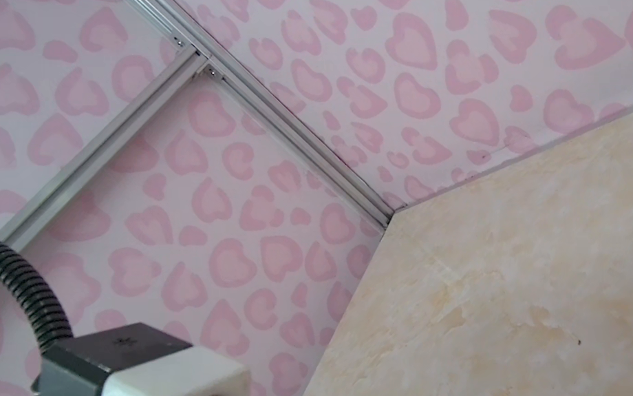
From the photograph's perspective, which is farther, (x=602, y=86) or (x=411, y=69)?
(x=411, y=69)

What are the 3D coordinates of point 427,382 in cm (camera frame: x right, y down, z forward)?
(11.1, 17.2, 43.8)

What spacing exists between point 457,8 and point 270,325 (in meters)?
0.511

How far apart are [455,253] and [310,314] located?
31.6cm

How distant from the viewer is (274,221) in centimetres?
79.5

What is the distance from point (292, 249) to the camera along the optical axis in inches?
31.29

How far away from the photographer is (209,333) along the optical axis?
2.344 ft

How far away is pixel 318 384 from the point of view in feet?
2.061

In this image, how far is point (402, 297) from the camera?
1.928ft

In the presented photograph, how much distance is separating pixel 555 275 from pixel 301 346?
1.563 ft

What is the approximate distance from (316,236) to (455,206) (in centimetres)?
27.9

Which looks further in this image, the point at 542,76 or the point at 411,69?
the point at 411,69

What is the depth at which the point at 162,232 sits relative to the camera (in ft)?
2.369

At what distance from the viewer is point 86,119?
2.349ft

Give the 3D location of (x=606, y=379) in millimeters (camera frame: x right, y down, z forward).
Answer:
(198, 117, 278)

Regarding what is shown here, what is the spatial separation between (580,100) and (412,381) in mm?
354

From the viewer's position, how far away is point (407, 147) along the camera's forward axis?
72.0cm

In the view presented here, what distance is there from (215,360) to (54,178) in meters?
0.587

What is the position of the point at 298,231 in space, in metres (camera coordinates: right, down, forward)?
(-0.023, 0.055, 0.809)

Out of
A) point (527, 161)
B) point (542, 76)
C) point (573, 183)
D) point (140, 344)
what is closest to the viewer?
point (140, 344)

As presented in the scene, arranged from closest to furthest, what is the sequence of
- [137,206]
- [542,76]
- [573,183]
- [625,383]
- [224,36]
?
[625,383] < [573,183] < [542,76] < [137,206] < [224,36]

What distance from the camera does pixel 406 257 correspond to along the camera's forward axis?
657 mm

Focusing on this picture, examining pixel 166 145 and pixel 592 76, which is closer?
pixel 592 76
